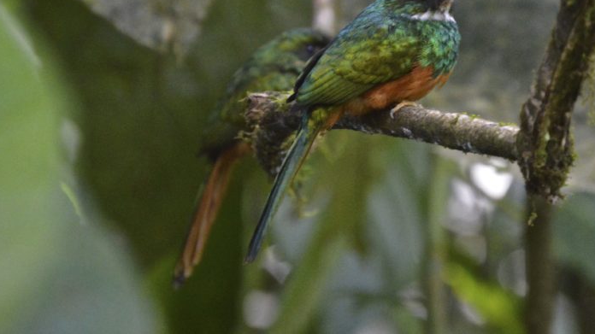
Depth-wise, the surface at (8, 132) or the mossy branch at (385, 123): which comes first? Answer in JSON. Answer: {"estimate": "surface at (8, 132)"}
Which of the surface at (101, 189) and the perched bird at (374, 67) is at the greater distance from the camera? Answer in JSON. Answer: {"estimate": "surface at (101, 189)"}
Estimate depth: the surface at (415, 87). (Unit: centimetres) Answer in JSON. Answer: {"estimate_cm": 84.6}
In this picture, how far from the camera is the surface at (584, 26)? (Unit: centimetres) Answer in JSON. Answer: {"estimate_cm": 65.2}
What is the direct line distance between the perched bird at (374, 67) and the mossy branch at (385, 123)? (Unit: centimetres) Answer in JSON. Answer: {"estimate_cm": 6.1}
